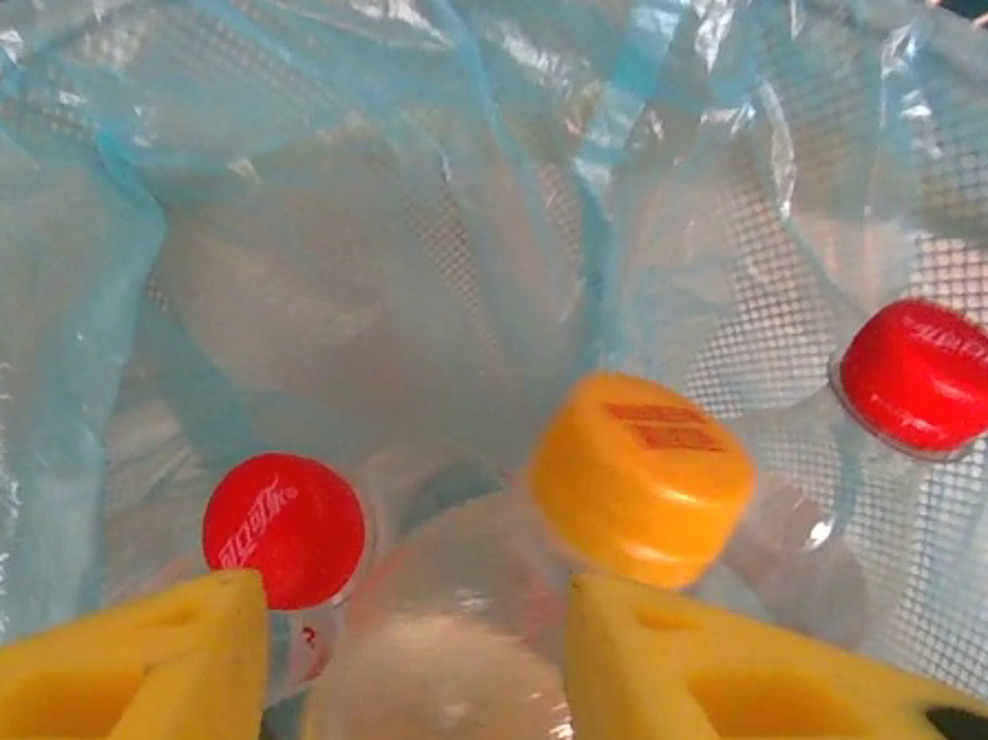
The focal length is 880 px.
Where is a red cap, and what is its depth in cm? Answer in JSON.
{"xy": [927, 378], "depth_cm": 17.4}
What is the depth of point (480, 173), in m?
0.233
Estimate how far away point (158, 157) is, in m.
0.196
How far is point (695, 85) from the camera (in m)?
0.201
